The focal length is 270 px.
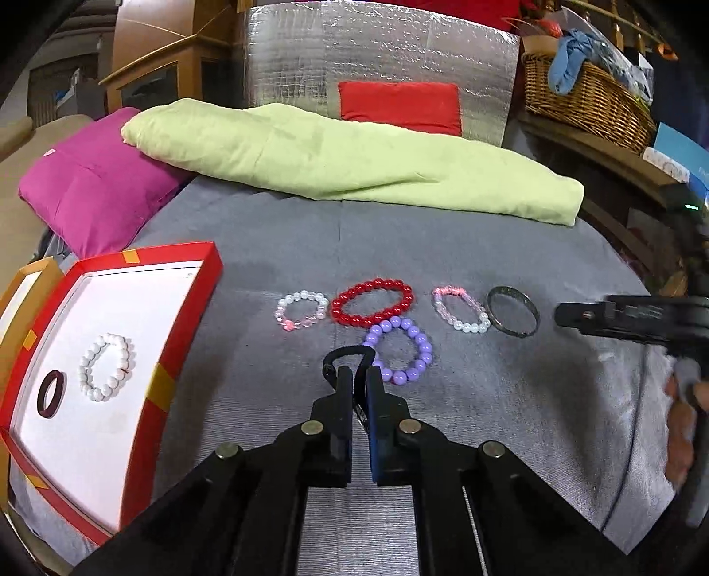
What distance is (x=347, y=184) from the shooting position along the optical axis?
1.234ft

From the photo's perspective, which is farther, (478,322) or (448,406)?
(478,322)

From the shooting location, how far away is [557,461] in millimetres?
128

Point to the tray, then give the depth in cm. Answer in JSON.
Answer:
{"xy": [186, 310], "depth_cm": 17.6}

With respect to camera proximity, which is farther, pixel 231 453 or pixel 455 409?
pixel 455 409

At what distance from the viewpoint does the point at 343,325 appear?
217 mm

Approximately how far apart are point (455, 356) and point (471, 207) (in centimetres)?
30.5

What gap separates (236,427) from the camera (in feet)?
0.486

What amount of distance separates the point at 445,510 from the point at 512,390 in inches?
6.35

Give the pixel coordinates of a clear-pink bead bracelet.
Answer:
(303, 312)

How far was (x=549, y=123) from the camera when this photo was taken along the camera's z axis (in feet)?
1.797

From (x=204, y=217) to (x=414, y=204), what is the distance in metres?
0.316

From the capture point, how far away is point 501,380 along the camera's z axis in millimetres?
179

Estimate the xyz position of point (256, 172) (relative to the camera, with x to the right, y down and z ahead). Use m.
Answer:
(-0.145, -0.196, 0.353)

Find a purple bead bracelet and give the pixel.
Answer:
(400,350)

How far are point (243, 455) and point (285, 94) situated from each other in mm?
1055

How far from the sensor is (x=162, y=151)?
0.302 m

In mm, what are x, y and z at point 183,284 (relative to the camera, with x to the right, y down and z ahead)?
(-164, -19, 225)

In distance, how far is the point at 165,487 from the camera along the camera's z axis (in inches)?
4.32

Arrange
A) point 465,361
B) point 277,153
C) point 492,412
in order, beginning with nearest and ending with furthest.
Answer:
point 492,412, point 465,361, point 277,153
